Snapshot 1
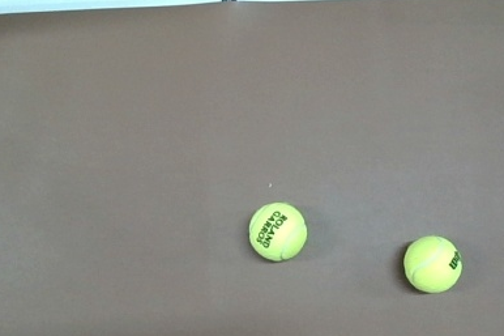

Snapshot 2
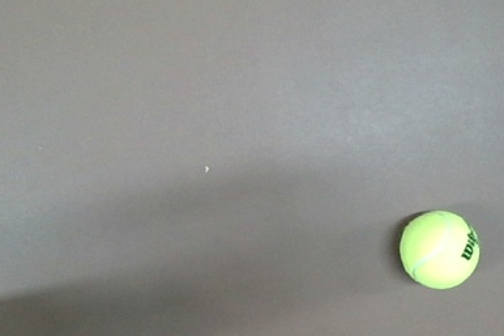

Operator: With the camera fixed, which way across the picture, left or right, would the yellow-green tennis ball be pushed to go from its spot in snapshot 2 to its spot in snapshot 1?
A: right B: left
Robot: B
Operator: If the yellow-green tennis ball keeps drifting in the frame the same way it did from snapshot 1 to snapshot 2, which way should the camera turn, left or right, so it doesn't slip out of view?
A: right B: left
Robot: A
